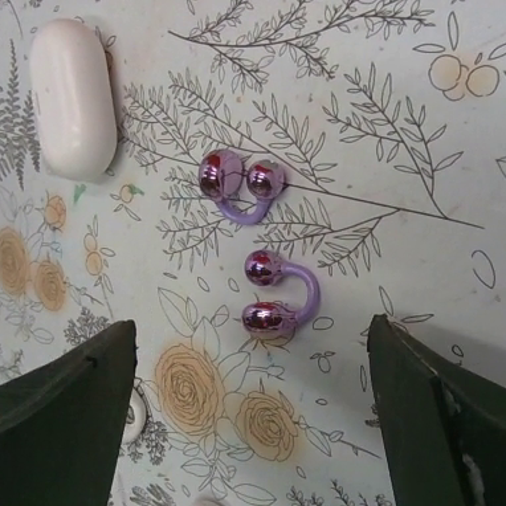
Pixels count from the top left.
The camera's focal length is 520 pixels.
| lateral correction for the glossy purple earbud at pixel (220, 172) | left |
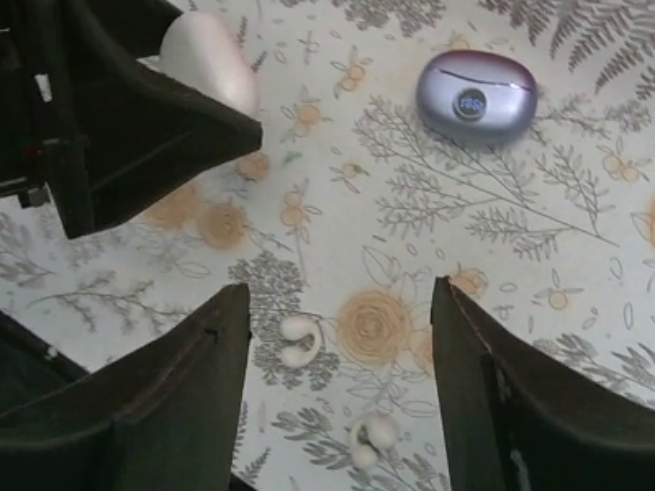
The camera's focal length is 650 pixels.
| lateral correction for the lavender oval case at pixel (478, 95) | right |
